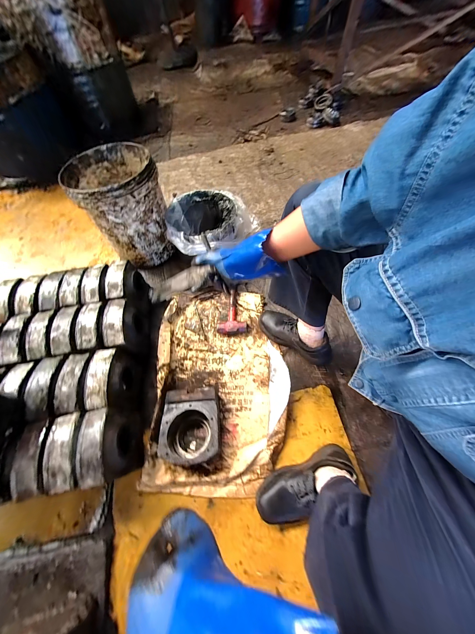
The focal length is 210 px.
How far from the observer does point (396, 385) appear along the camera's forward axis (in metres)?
0.261

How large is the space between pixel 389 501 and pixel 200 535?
0.238 m

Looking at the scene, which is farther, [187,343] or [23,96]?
[23,96]

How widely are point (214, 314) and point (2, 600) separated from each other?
0.831m

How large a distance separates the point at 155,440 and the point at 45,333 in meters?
0.442

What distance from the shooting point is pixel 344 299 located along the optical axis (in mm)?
266

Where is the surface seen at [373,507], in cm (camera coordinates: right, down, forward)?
(17.5, 24.5, 27.4)

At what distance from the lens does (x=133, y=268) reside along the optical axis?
2.405 feet

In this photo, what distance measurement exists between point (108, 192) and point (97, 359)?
0.485m

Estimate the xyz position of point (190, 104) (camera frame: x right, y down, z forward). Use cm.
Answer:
(-31.9, -144.6, 145.4)

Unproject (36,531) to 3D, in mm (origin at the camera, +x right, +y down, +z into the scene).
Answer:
(-507, 542, 539)

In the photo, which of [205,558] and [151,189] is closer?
[205,558]

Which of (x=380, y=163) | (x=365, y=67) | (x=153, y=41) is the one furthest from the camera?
(x=153, y=41)

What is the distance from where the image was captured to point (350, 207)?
0.282m

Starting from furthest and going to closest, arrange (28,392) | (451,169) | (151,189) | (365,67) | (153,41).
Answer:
(153,41)
(365,67)
(151,189)
(28,392)
(451,169)

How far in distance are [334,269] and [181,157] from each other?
1.256 meters

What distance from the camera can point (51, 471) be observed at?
45.7cm

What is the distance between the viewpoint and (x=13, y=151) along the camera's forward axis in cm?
108.4

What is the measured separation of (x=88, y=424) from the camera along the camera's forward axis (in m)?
0.511

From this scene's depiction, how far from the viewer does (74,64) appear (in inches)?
43.34

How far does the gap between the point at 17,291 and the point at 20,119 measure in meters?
0.982

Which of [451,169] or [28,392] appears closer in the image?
[451,169]

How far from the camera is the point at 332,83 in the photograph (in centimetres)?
127.1
